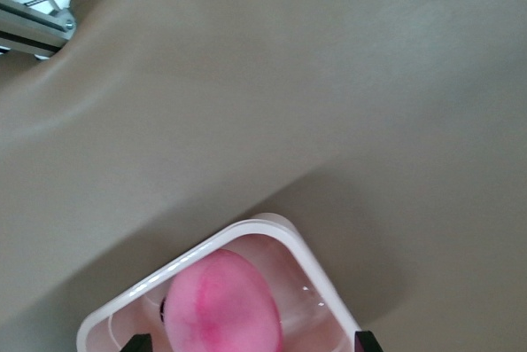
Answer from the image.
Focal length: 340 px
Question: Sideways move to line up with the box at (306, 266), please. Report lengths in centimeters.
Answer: 4.3 cm right

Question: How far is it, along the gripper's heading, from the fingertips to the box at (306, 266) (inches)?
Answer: approximately 7.9 in

